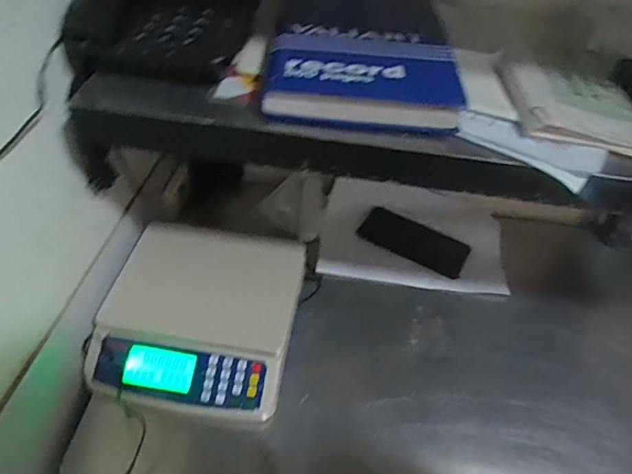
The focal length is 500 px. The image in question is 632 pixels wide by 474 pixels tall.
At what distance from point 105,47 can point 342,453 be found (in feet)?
1.548

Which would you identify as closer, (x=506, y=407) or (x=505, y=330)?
(x=506, y=407)

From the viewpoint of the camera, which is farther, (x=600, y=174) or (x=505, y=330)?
(x=505, y=330)

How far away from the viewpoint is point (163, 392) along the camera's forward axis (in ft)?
1.803

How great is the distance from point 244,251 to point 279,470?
28.1 centimetres

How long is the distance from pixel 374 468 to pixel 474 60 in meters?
0.449

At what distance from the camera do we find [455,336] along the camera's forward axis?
66.3 cm

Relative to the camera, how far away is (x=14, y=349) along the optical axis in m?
0.448

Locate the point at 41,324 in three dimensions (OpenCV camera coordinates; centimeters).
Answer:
(-26.2, 8.4, 47.6)

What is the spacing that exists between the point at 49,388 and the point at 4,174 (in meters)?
0.237

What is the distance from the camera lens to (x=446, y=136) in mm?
433

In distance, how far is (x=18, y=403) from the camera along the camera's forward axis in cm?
50.9

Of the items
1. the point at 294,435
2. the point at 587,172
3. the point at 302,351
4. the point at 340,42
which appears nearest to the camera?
the point at 587,172

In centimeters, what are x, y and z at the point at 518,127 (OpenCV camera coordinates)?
(18.4, -10.0, 45.2)

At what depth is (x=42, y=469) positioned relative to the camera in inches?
19.71

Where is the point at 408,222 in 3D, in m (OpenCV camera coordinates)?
(0.150, -0.024, 0.807)

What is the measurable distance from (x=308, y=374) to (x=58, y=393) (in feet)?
0.896

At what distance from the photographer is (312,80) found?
0.438 m

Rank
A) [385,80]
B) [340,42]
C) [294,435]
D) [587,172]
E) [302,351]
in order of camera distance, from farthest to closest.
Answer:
[302,351], [294,435], [340,42], [385,80], [587,172]

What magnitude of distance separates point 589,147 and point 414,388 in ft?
1.085

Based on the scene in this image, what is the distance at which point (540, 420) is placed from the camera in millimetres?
585

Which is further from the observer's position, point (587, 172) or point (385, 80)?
point (385, 80)

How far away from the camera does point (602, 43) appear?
607mm
